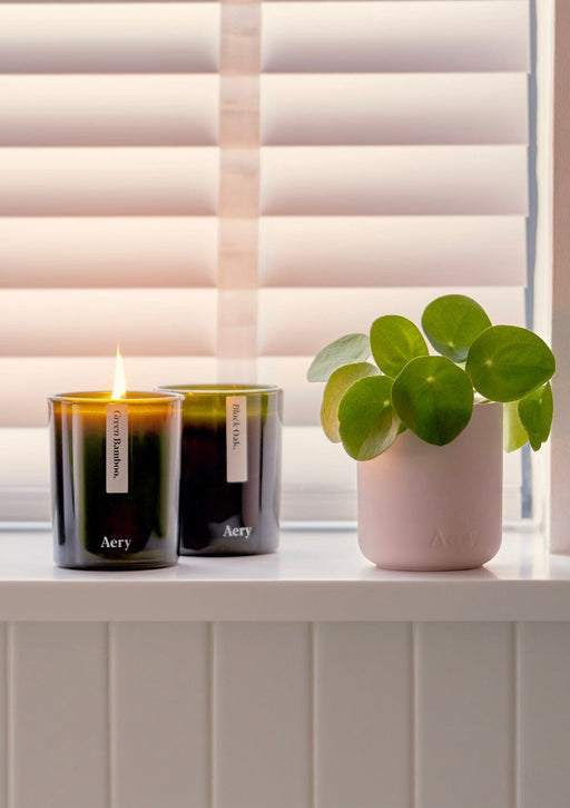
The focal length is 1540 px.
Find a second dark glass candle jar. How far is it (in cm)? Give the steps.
Location: (229, 469)
Edge pixels: (227, 554), (232, 385)
Size in pixels = sqrt((232 - 227)^2 + (554 - 385)^2) = 169 px
Real size ≈ 10.0 cm
Distance = focal length * real size / size in pixels = 1540 * 10.0 / 169 = 91.1 cm
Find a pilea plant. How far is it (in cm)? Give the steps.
Location: (434, 379)
Edge pixels: (310, 379), (554, 368)
Size in pixels = sqrt((554 - 310)^2 + (379 - 368)^2) = 244 px
Real size ≈ 13.5 cm
Distance = focal length * real size / size in pixels = 1540 * 13.5 / 244 = 85.2 cm
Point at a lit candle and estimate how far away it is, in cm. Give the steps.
Location: (116, 478)
Edge pixels: (116, 567), (118, 351)
Size in pixels = sqrt((118 - 116)^2 + (567 - 351)^2) = 216 px
Real size ≈ 12.0 cm
Distance = focal length * real size / size in pixels = 1540 * 12.0 / 216 = 85.6 cm
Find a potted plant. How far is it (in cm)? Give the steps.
Location: (434, 428)
Edge pixels: (414, 568), (452, 294)
Size in pixels = sqrt((452 - 414)^2 + (568 - 294)^2) = 277 px
Real size ≈ 15.3 cm
Distance = focal length * real size / size in pixels = 1540 * 15.3 / 277 = 85.1 cm
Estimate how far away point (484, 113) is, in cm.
99.7
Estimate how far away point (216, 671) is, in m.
0.84
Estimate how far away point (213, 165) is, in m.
1.01
